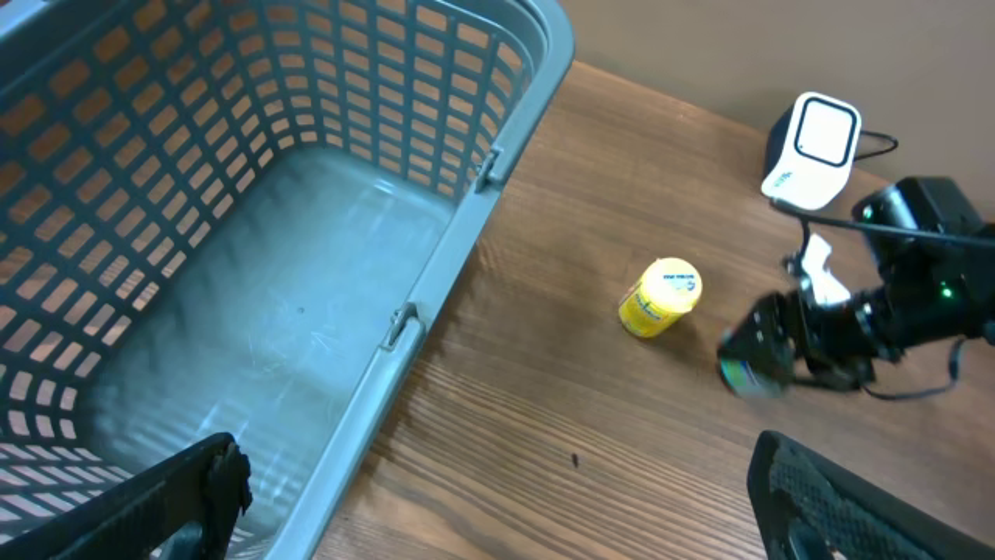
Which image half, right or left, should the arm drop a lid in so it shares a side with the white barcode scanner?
Right

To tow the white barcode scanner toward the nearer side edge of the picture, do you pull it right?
Yes

